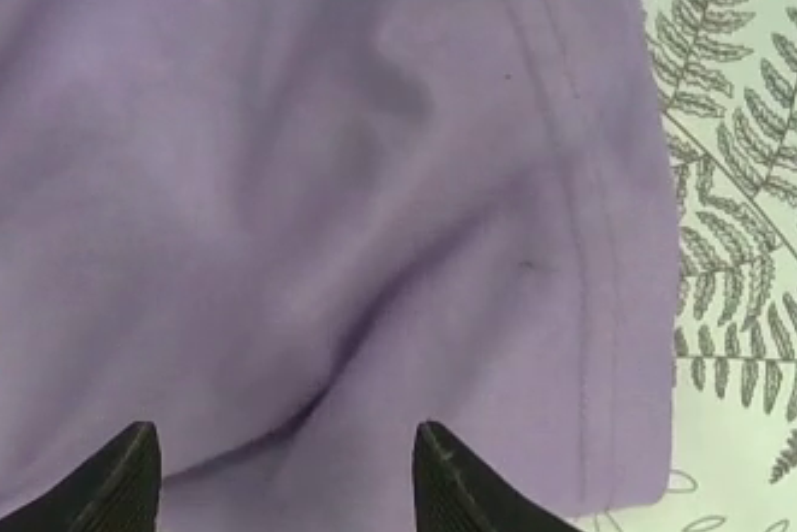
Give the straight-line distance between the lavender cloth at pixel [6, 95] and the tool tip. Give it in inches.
The lavender cloth at pixel [6, 95] sits 3.5 in from the gripper's fingertips.
